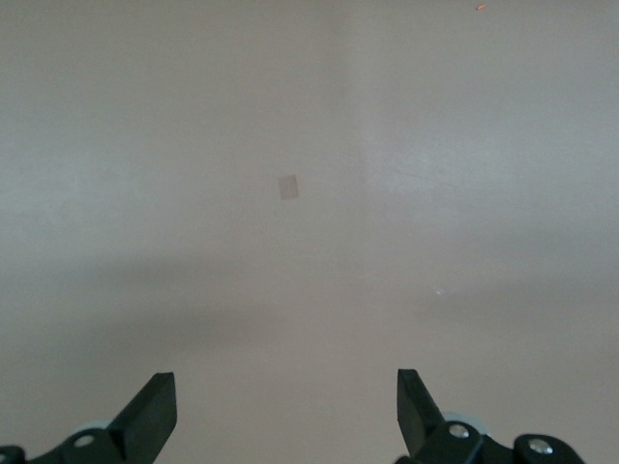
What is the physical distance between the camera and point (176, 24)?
0.453m

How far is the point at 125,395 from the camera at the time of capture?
1.606 feet

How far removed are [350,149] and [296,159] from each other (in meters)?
0.070

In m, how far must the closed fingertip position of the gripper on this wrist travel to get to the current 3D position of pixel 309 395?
0.374

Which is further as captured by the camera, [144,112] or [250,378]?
[250,378]

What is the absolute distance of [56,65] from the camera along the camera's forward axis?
1.473 feet

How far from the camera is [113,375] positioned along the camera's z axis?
0.486 meters

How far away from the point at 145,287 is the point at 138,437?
15.48 inches

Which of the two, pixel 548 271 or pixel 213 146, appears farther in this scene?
pixel 548 271

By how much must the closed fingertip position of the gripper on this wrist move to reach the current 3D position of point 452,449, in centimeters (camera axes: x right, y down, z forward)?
(4.7, -0.7, -6.8)

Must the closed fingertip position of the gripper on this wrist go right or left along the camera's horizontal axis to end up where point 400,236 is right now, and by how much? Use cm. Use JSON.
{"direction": "right", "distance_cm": 12.6}

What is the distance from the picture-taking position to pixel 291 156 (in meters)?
0.475

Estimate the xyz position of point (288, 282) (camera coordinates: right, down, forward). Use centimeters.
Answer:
(-3.1, 6.1, 49.0)

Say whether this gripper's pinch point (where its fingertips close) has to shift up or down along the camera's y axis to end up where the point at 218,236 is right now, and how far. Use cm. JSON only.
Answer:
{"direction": "up", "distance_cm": 6.2}

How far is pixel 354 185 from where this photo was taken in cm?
48.3

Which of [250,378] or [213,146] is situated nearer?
[213,146]

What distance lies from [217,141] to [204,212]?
0.295 feet

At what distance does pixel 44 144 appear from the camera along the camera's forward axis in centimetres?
45.6

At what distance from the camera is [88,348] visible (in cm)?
48.1

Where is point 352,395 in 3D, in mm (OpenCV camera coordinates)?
(55, 218, 509)

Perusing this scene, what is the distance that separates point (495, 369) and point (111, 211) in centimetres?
55.3

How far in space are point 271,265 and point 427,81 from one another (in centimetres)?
30.9

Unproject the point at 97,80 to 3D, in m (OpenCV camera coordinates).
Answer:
(-0.263, -0.190, 0.453)

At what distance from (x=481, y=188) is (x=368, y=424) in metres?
0.354

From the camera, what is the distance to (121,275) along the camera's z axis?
1.561 ft
